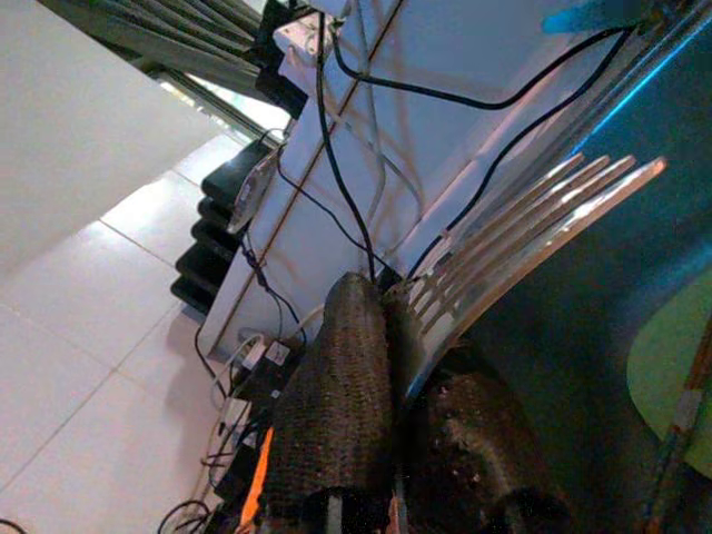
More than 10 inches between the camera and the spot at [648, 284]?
Yes
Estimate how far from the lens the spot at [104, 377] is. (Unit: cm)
88 centimetres
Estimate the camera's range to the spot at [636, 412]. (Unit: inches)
15 inches
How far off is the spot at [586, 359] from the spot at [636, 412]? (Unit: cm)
6 centimetres
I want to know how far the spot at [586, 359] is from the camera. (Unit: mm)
405 millimetres
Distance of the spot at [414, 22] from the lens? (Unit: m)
0.46 metres
